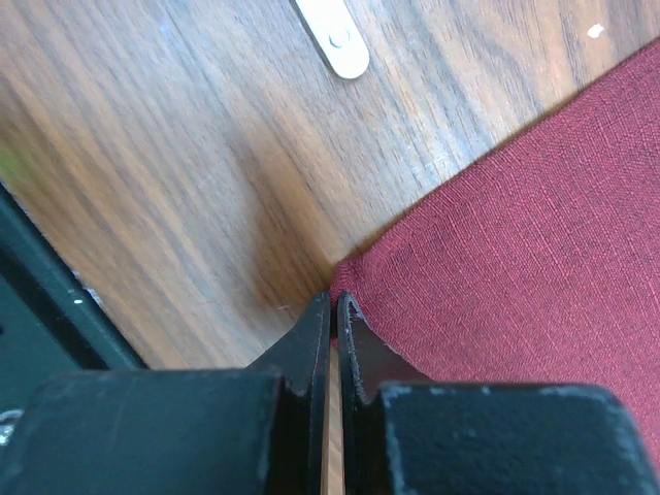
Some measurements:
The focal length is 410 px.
<question>How far is the spot at (158, 201) beyond the spot at (383, 353) as seen from the camera? I need it in centimeters. Use a full sentence.</question>
<answer>Subtracting the depth of the spot at (383, 353) from that of the spot at (158, 201) gives 4.7 centimetres.</answer>
<question>Is the spot at (548, 85) less than 7 centimetres from the camera? Yes or no?</question>
<answer>No</answer>
<question>The spot at (451, 423) is how far from the camera? I need it in centimeters. Use a full sentence.</question>
<answer>The distance from the camera to the spot at (451, 423) is 3.1 centimetres.</answer>
<question>Would you say the spot at (215, 119) lies more than 6.1 centimetres from where the camera is? Yes or no?</question>
<answer>Yes</answer>
<question>depth of the spot at (485, 187)
I need it in centimeters. Use a full sentence.</question>
<answer>The camera is separated from the spot at (485, 187) by 14.1 centimetres.</answer>
<question>Work out how far the spot at (77, 278) is from the camera's viewpoint. I need it in centimeters. Use a full sentence.</question>
<answer>The picture puts the spot at (77, 278) at a depth of 14.4 centimetres.</answer>
